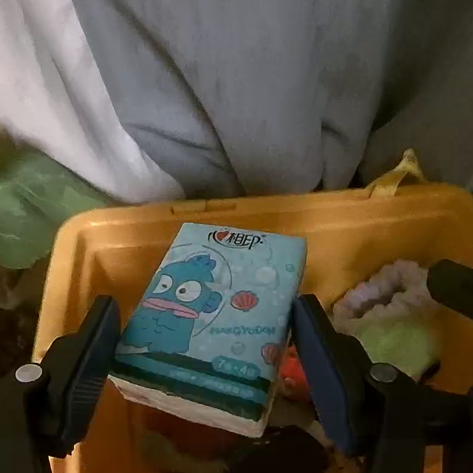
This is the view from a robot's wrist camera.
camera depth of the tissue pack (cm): 11.2
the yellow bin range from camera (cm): 22.7
